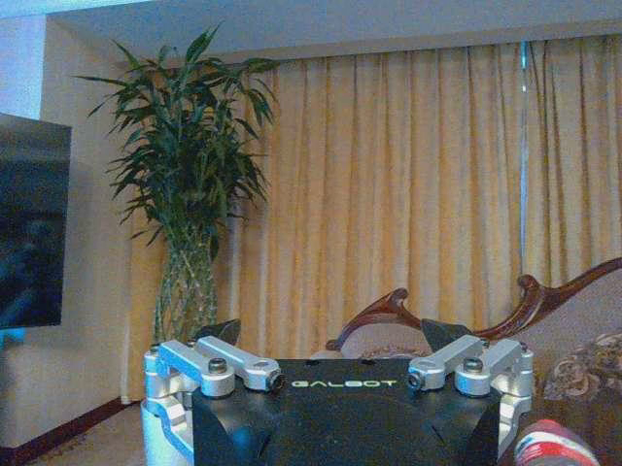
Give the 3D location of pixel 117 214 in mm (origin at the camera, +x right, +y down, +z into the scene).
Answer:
(-1299, -153, 2497)

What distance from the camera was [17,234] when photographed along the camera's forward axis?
1.671 m

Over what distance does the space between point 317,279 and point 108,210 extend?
4.645 ft

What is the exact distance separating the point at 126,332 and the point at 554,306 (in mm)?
2540

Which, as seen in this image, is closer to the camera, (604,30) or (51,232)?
(51,232)

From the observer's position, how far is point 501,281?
2.170 meters

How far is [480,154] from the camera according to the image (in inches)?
88.78

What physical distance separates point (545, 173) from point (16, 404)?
306.9cm

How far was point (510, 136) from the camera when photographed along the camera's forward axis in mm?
2231

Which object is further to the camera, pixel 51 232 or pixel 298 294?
pixel 298 294

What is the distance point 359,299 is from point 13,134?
193.8 centimetres

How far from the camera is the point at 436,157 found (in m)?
2.303

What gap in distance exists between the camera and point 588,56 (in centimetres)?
221.2

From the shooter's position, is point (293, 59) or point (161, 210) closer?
point (161, 210)

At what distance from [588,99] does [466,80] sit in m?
0.690

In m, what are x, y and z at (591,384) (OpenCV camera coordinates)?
(0.990, 0.529, 1.348)

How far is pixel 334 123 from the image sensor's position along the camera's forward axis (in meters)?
2.433

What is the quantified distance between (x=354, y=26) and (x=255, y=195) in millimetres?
1148

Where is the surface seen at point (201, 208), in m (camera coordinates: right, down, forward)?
(-0.538, -0.139, 1.825)

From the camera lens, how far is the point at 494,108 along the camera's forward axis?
226.2 cm

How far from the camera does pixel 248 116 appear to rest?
99.03 inches
